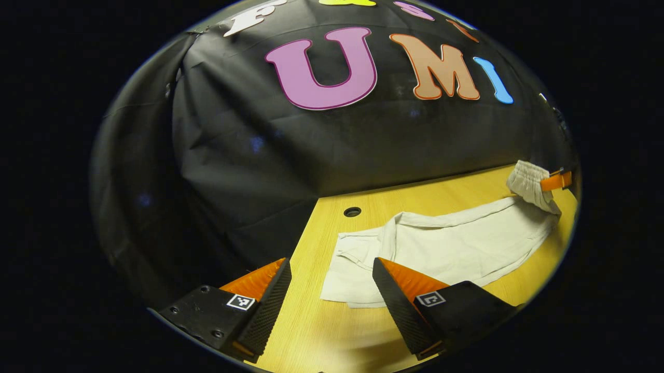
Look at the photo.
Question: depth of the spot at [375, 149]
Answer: 19.3 inches.

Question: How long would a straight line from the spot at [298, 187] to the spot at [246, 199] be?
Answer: 7.9 inches.

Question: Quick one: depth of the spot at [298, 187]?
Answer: 22.5 inches.

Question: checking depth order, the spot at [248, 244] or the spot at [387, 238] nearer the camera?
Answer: The spot at [387, 238].

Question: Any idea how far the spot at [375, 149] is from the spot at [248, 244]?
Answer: 25.6 inches.

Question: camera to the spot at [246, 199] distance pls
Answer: 21.5 inches.

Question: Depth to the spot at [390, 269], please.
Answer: 4.4 inches.

